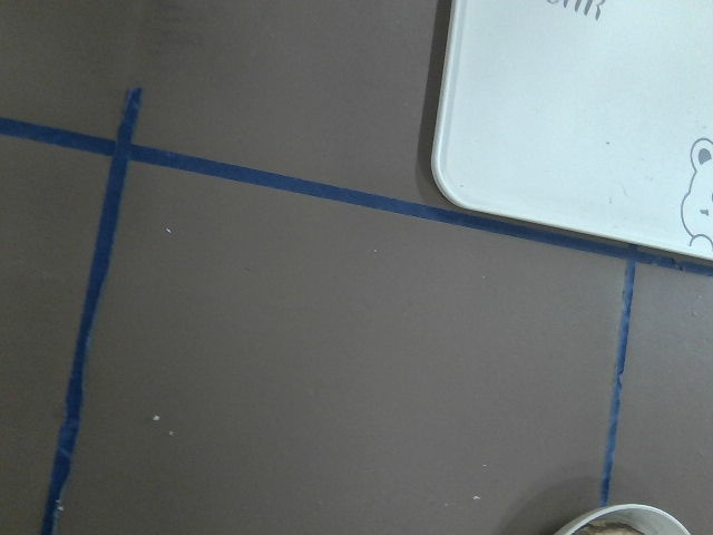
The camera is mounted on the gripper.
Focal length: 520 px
The surface at (362, 149) — depth?
a. 0.095 m
b. 0.358 m
c. 0.184 m
b.

how far away is the surface at (523, 370) from the surface at (126, 231)
a. 0.653 m
b. 0.298 m
c. 3.136 m
d. 1.431 m
b.

What's the spatial distance between the surface at (411, 406) and the surface at (540, 331)?
a. 0.210 m
b. 0.122 m
b.

The surface at (31, 86) to the surface at (362, 149), how far?
a. 0.116 m
b. 0.349 m
c. 0.201 m
c.

What's the z-distance of the surface at (540, 331) from the camera?
a. 0.259 m
b. 0.406 m
b.

Looking at this photo, what's the depth of the surface at (411, 406)?
a. 0.903 m
b. 0.369 m
c. 0.577 m
b.

How far away does the surface at (523, 370) sit from the point where this was shot?
a. 0.688 m
b. 0.233 m
c. 0.400 m
d. 1.184 m
c.

Determine whether the surface at (31, 86) is located at a distance greater than 0.62 m from the camera.
a. No
b. Yes
a.

